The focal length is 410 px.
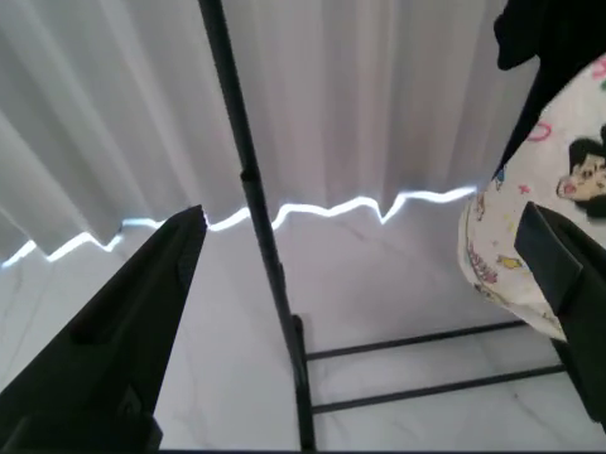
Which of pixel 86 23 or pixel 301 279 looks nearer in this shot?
pixel 86 23

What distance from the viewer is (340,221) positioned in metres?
1.460

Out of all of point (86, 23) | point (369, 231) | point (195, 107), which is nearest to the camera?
point (86, 23)

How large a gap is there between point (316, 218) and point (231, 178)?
326 millimetres

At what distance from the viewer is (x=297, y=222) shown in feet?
4.831

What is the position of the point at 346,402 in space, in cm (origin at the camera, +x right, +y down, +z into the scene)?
(11.4, 45.6, 105.0)

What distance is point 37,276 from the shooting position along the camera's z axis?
54.03 inches

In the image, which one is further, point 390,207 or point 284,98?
point 390,207

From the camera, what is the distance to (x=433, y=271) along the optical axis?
4.228 feet

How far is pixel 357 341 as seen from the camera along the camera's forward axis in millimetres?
1161

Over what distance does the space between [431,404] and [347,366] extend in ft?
0.770

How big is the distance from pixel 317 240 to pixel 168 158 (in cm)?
55.6

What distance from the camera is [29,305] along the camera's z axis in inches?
51.25

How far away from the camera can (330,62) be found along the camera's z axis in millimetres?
1137

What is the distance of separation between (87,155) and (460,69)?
1.149m

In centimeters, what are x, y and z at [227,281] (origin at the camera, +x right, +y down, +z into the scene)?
(-23.6, 17.5, 132.3)

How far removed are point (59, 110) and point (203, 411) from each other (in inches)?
35.54

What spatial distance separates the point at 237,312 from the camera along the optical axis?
124.7cm

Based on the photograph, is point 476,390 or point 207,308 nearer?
point 476,390

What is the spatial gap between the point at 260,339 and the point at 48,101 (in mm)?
867

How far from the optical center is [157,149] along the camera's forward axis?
1320mm

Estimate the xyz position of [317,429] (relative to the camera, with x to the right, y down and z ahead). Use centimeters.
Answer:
(3.8, 50.6, 101.6)

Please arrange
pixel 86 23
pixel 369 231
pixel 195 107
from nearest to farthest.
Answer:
pixel 86 23, pixel 195 107, pixel 369 231
